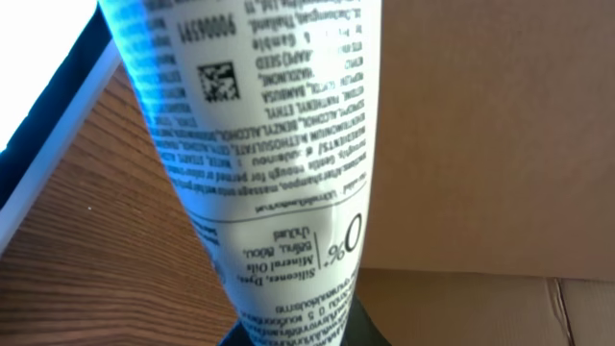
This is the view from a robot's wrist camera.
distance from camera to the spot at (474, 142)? 26.1 centimetres
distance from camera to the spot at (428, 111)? 23.1 centimetres
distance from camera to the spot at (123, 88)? 18.6 centimetres
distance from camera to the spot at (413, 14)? 16.3 centimetres
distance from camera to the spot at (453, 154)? 28.0 centimetres
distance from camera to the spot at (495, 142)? 25.8 centimetres
